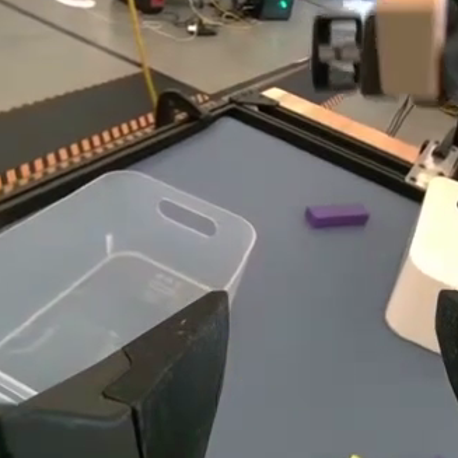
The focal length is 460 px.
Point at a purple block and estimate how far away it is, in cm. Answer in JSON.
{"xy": [338, 216], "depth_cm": 52.6}
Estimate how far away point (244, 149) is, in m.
0.63
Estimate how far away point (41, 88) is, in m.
2.48
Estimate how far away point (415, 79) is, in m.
0.26
